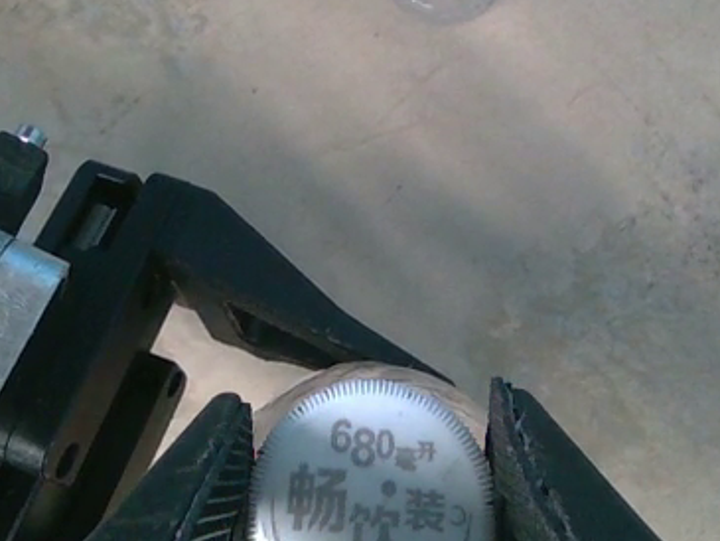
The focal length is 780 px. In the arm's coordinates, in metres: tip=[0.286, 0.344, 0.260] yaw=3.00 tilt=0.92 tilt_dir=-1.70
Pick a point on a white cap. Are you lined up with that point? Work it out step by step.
White cap: pixel (369, 514)
Spot straight below the gripper: (371, 432)
Offset right in the picture: about 0.000 m
Offset up in the picture: about -0.009 m
Picture right, in the arm's axes = (cos(yaw), sin(yaw)) = (cos(3.00), sin(3.00)) = (-0.990, 0.141)
Picture up, in the arm's axes = (-sin(yaw), cos(yaw)) = (-0.141, -0.990)
Move = offset right * picture right + offset up * picture up = 0.000 * (-0.990, 0.141) + (-0.009) * (-0.141, -0.990) = (0.001, 0.009) m
Goal = tip + move = (0.286, 0.344) + (0.001, 0.009) = (0.287, 0.353) m
Length of the move = sqrt(0.001^2 + 0.009^2) = 0.009 m
Lined up (within 0.02 m)? 0.009 < 0.02, so yes
